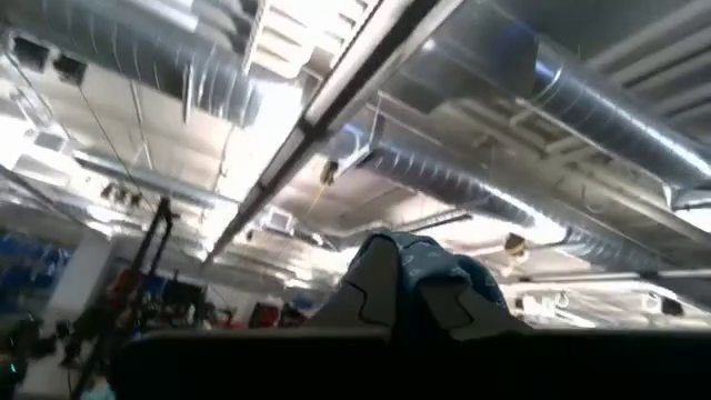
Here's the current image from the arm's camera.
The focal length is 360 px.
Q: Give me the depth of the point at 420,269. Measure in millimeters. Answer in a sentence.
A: In camera coordinates, the point at 420,269 has a depth of 82 millimeters.
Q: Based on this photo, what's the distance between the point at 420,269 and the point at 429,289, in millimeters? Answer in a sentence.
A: The point at 420,269 and the point at 429,289 sit about 10 millimeters from each other.
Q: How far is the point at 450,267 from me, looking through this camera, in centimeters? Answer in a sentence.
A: Relative to the camera, the point at 450,267 sits at a depth of 8.0 centimeters.
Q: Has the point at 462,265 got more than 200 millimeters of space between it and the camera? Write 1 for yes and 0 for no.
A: 0
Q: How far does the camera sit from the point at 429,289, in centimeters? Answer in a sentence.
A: Along the camera's viewing axis, the point at 429,289 is 7.2 centimeters out.
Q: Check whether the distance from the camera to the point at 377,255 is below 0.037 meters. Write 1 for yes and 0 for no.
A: 0
